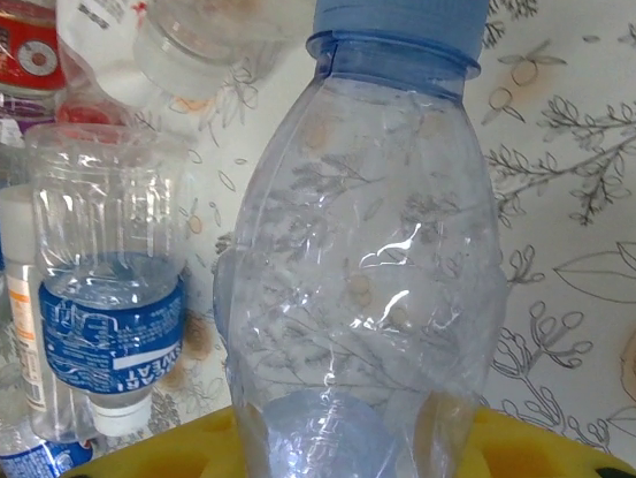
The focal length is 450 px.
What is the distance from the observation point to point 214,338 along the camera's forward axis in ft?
0.78

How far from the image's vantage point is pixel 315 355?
0.07 m

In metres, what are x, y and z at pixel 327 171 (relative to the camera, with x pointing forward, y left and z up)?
(0.078, -0.002, 0.012)

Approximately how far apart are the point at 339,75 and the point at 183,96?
0.316ft

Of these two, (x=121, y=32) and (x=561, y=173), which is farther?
(x=121, y=32)

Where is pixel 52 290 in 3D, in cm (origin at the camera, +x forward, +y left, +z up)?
(20.4, 11.9, -2.3)

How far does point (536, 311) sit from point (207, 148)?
15.6 cm

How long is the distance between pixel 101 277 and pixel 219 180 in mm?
66

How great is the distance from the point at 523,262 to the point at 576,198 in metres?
0.02

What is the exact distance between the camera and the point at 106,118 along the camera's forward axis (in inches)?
9.55

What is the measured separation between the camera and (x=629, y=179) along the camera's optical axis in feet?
0.36

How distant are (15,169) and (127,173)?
0.21 meters

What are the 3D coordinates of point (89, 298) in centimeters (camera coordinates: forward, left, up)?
(19.9, 10.1, -2.6)

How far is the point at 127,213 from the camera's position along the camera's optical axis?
0.678 ft

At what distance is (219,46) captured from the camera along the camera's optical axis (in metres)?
0.16

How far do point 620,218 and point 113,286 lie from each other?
0.629 ft

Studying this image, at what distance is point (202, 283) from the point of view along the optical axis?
0.770 feet

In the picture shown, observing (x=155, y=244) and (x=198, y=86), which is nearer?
(x=198, y=86)

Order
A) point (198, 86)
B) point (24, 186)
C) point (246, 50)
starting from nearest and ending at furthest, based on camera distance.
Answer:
point (198, 86), point (246, 50), point (24, 186)

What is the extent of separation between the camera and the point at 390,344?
0.07 meters

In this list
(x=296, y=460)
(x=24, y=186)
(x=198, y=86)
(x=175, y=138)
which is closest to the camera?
(x=296, y=460)

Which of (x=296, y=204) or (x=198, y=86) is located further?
(x=198, y=86)

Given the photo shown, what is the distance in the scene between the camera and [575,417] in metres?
0.13
